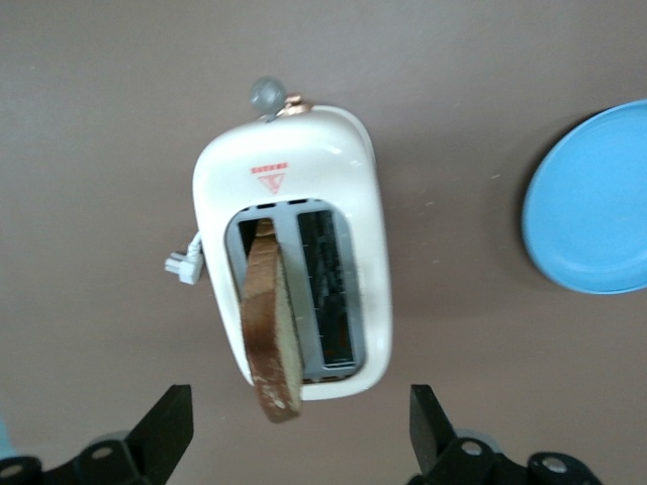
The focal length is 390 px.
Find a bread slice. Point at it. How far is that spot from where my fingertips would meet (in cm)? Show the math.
Where the fingertips would meet: at (302, 395), depth ≈ 16.4 cm
Bread slice: at (270, 338), depth ≈ 21.8 cm
Ahead = object depth − fingertip depth = 21.8 − 16.4 = 5.4 cm
Right of the fingertips ≈ -2.1 cm
Down from the fingertips ≈ -1.1 cm
Straight-line distance = √(ahead² + right² + down²) = √(5.4² + (-2.1)² + (-1.1)²) = 5.9 cm
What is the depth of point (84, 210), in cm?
44.3
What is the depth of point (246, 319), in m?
0.218
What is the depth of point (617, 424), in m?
0.514
